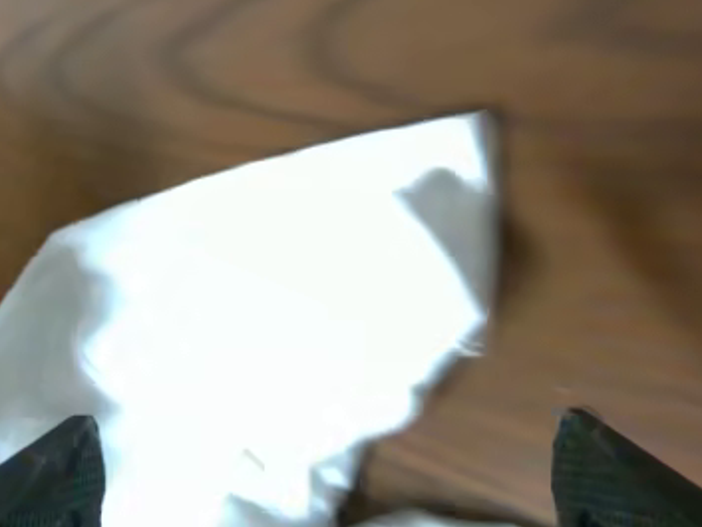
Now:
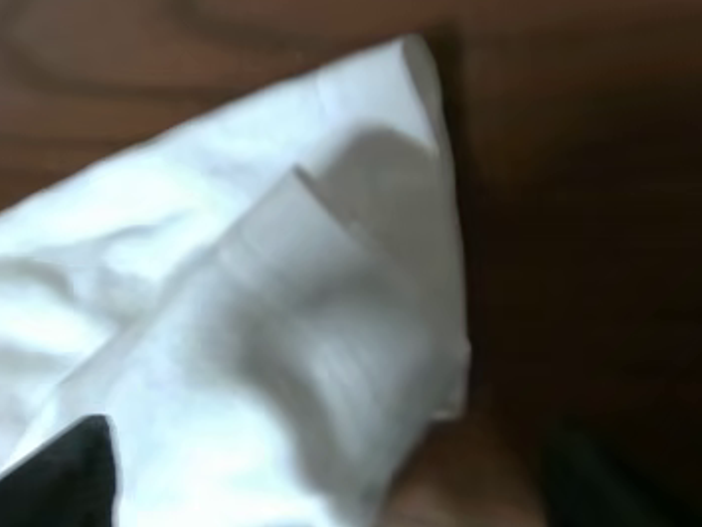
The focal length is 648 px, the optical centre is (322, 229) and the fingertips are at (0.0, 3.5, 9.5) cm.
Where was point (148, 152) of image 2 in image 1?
[286, 159]
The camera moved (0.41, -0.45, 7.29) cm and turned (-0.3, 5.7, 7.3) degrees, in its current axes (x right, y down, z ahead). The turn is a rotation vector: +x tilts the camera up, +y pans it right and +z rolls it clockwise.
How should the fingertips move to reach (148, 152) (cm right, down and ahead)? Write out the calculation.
In image 1: (286, 159)
Lens distortion: small
Corrected for the turn = (286, 159) rotated by (0.3, -5.7, -7.3) degrees = (212, 164)
Disparity in x = 212 - 148 = 64 px
Pixels from centre = 212 - 322 = -110 px
Depth = (focal length * move right - pixels from centre * move ahead) / disparity = (648 * 0.41 - (-110) * 7.29) / 64 = (265.68 - (-801.9)) / 64 = 1067.58 / 64 = 16.7 cm
Right of the camera = (x - centre x) * depth / focal length = (148 - 322) * 16.7 / 648 = -4.5 cm
Down from the camera = (y - centre y) * depth / focal length = (152 - 229) * 16.7 / 648 = -2.0 cm
Offset = (right, down, depth) - fingertips = (-4.5, -2.0, 16.7) - (0.0, 3.5, 9.5) = (-4.5, -5.5, 7.2) cm
Between the fingers? no
